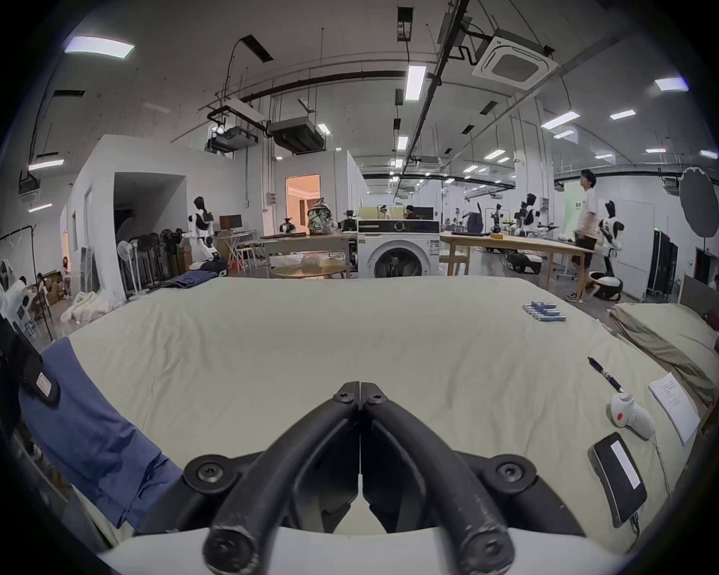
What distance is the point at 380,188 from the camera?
8.04 metres

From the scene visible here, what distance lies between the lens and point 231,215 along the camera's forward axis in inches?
195.60

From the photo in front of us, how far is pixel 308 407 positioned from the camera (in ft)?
1.01

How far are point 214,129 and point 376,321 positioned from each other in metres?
6.84

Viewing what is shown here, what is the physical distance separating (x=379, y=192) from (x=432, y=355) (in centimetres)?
864.7

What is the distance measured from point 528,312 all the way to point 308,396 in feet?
2.31

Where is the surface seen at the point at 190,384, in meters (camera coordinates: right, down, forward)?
(-0.338, 0.193, 0.318)

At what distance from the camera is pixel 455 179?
7.07m

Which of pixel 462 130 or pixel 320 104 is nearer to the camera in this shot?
pixel 320 104

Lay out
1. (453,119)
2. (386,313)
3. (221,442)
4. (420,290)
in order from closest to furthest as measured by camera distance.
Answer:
(221,442), (386,313), (420,290), (453,119)

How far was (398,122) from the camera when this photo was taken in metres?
6.72

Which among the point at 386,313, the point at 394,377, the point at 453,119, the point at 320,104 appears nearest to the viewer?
the point at 394,377

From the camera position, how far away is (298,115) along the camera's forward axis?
6.05 m

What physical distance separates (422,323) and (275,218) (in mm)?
6924

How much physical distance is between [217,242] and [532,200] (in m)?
6.76

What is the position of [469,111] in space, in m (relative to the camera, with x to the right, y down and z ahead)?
(4.067, -6.531, 5.578)

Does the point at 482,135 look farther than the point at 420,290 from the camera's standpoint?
Yes

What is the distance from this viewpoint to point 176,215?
3832mm

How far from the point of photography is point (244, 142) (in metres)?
4.66

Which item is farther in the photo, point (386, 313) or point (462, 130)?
point (462, 130)

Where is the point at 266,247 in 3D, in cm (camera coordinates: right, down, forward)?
(-79.5, -34.3, 173.2)

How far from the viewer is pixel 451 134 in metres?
7.15

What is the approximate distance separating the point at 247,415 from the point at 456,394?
349 millimetres
